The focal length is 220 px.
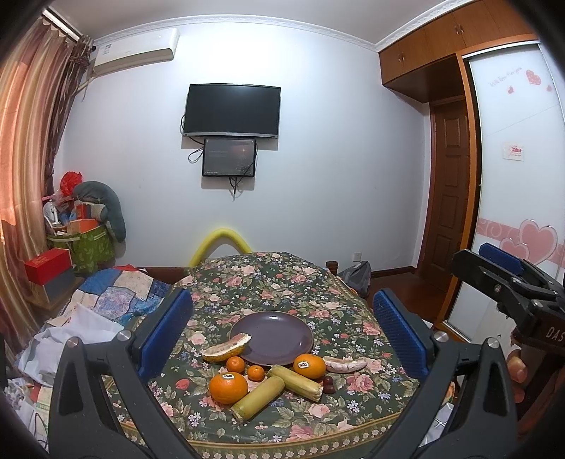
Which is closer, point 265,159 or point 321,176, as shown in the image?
point 265,159

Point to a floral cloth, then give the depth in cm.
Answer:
[283, 279], 84.3 cm

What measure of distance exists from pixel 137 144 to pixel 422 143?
283.1 centimetres

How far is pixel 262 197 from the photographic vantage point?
5.618 feet

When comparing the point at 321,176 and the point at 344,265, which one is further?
the point at 344,265

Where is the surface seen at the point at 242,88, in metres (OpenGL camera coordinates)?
(-0.311, 1.074, -1.407)

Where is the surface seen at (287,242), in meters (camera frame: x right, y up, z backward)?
(0.038, -0.123, -1.847)

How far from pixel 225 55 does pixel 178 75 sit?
42.7cm

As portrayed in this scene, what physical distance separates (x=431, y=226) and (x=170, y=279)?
2.438 meters

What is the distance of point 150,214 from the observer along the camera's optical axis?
4.991 feet

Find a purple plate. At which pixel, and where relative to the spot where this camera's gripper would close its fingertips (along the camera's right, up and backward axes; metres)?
[272,337], offset (-0.026, -0.231, -0.346)

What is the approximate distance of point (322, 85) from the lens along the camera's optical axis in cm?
159.8

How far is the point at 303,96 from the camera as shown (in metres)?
1.591

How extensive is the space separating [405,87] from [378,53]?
0.516 m

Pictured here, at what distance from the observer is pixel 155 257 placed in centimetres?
159.9

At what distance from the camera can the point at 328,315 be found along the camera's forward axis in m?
0.579

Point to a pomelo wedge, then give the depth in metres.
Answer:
(226, 350), 0.378 metres

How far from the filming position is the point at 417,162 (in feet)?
6.555

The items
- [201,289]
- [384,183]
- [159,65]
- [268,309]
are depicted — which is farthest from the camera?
[384,183]

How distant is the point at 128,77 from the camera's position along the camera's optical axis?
1.182 metres
